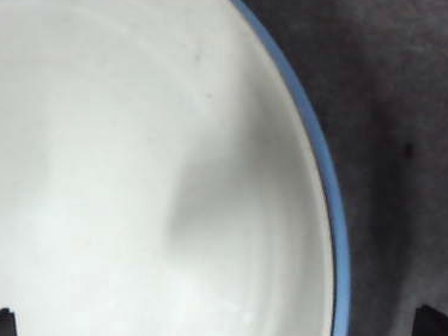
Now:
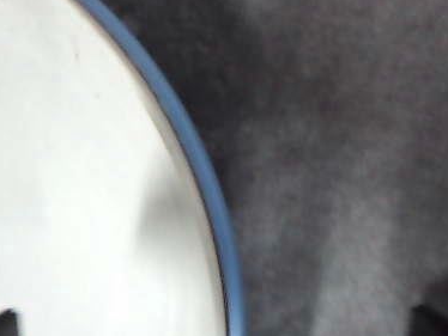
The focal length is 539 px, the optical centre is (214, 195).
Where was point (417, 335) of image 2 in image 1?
on the gripper
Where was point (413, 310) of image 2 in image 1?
on the gripper
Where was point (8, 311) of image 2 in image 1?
on the gripper
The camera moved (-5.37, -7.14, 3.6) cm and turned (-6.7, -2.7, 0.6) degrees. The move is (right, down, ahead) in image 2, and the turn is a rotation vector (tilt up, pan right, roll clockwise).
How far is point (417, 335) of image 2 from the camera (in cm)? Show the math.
Match in image 1: it moves with the camera, so can't triangulate
Estimated depth ≈ 11.8 cm
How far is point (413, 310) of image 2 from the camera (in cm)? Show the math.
Match in image 1: it moves with the camera, so can't triangulate
Estimated depth ≈ 12.0 cm
